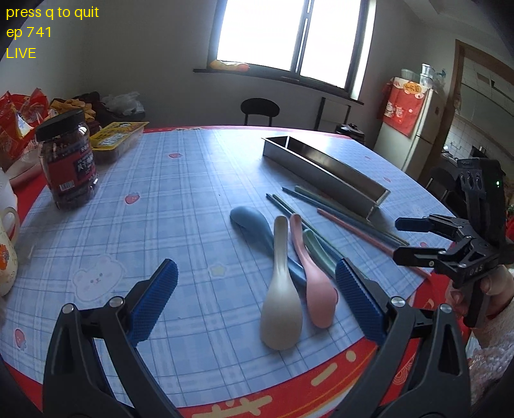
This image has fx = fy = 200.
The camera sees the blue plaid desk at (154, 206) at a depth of 253 millimetres.
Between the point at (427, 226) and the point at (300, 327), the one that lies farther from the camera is the point at (427, 226).
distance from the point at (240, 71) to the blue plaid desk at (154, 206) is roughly 1210 millimetres
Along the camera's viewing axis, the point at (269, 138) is 438 millimetres out.
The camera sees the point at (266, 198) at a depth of 310 millimetres.
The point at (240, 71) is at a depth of 1081 millimetres.
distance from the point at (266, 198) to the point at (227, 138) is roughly 274 millimetres
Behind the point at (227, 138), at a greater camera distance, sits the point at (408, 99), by 765 millimetres.
